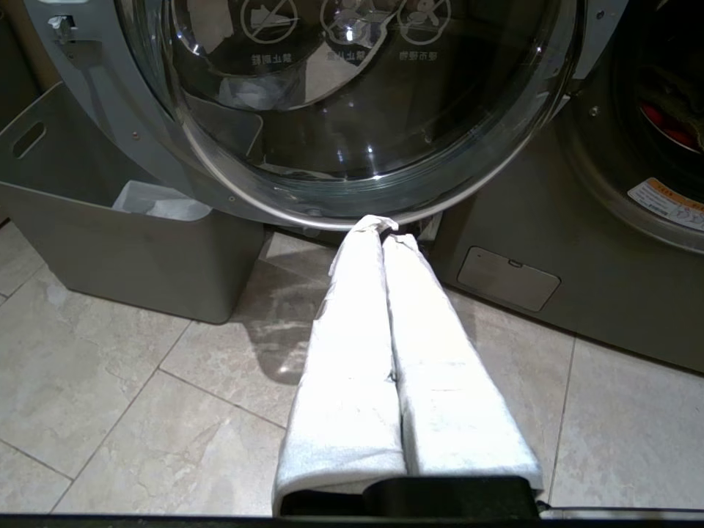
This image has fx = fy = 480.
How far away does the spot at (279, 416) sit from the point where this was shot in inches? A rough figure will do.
31 inches

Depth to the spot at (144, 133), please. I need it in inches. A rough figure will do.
19 inches

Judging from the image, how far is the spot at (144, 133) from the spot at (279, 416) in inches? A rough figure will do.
20 inches

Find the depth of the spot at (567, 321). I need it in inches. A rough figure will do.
36 inches

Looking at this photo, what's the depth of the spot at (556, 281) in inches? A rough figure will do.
33 inches

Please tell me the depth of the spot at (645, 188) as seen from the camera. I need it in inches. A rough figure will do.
27 inches

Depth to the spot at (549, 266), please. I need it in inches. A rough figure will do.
32 inches

